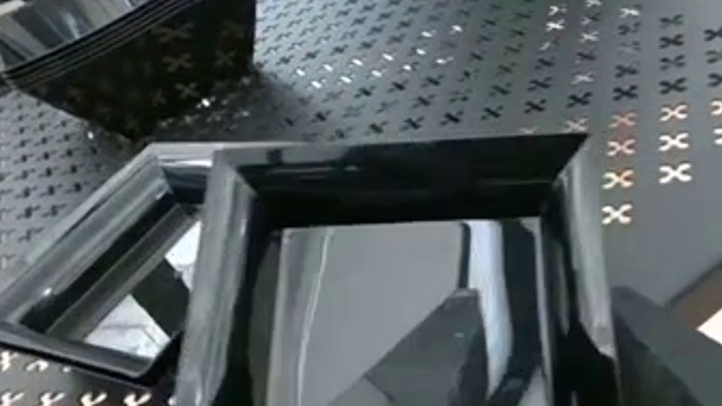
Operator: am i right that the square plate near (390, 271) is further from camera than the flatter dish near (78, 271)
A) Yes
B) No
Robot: B) No
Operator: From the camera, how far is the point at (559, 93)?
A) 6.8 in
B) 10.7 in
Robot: A) 6.8 in
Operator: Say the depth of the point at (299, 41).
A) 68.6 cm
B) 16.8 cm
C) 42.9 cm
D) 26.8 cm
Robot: D) 26.8 cm
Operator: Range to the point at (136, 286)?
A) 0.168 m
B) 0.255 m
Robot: A) 0.168 m
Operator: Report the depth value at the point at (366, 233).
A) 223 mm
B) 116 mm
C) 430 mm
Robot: B) 116 mm
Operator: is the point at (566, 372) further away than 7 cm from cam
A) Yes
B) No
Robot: A) Yes
